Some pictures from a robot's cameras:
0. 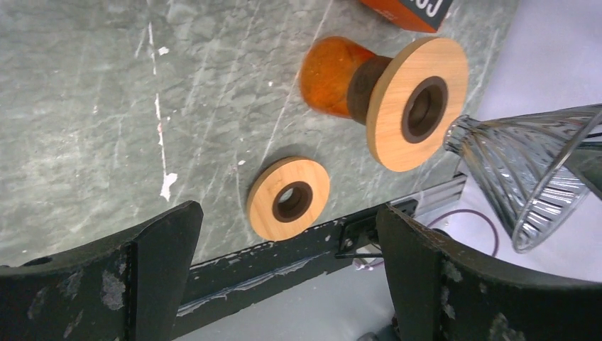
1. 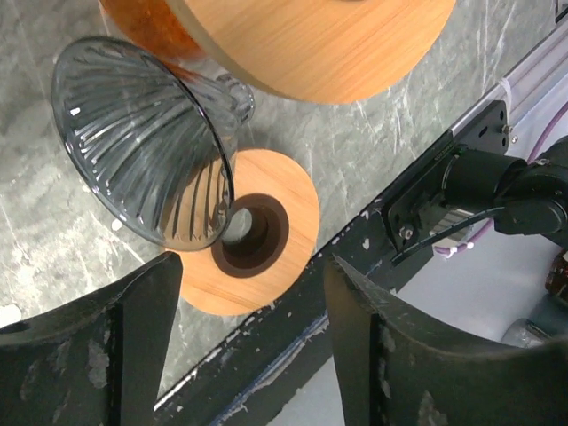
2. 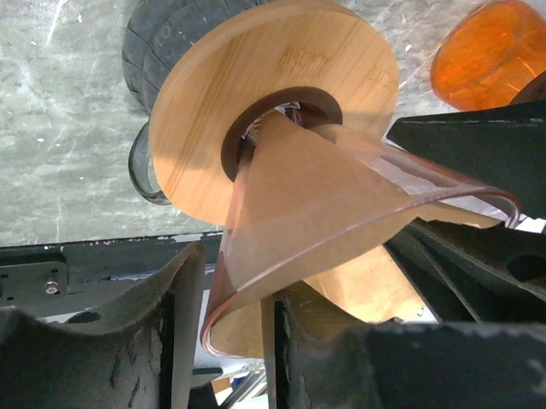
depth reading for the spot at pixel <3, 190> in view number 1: 193 mm
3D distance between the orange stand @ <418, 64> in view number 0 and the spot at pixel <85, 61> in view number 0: 261 mm
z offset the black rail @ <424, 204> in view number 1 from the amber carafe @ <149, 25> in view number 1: 182 mm
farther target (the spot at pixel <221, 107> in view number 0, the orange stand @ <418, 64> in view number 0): The spot at pixel <221, 107> in view number 0
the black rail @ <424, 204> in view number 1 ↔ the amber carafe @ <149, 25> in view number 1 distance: 298 mm
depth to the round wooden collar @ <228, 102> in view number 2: 144 mm
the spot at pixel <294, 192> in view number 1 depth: 272 mm
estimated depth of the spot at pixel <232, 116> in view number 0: 327 mm
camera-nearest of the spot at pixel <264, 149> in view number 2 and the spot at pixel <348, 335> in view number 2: The spot at pixel <348, 335> in view number 2
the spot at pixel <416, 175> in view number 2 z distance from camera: 95 mm
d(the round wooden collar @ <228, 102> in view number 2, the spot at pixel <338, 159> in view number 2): 59 mm
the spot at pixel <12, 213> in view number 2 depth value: 275 mm
